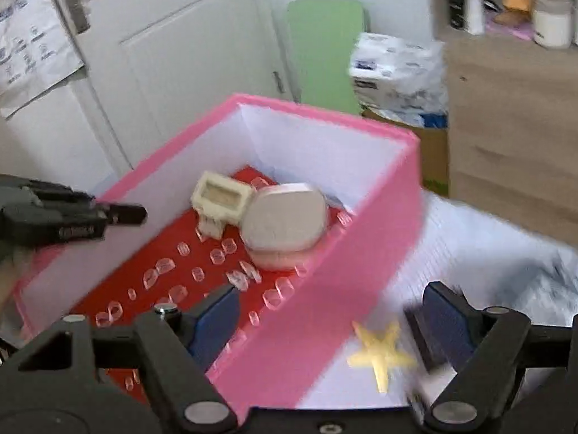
- Does the container located at (x=283, y=224) have a width larger than 0.05 m?
- yes
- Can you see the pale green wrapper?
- no
- At which pixel can you see a yellow star, and how far away, in m?
- (x=382, y=351), 0.278 m
- Locate any box and estimate the distance from the camera (m).
- (x=320, y=117), 0.351 m
